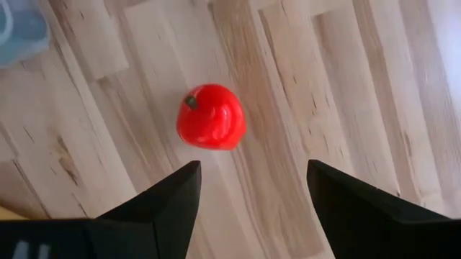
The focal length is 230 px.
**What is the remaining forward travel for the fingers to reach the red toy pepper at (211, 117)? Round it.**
8cm

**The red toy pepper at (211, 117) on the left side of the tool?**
yes

